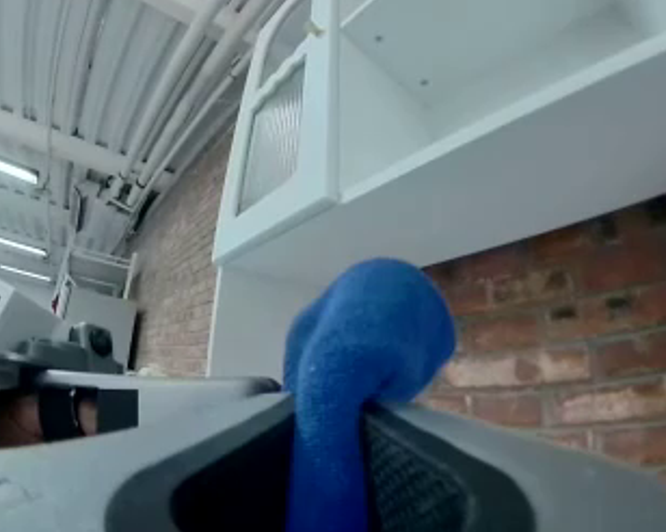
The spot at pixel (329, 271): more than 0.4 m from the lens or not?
yes
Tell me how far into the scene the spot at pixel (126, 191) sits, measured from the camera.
Estimated at 272.9 cm.
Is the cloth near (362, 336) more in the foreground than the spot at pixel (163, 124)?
yes
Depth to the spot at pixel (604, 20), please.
It's roughly 33.0 cm from the lens.
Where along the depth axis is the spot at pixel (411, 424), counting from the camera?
Maybe 8.5 cm.
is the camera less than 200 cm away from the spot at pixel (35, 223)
no
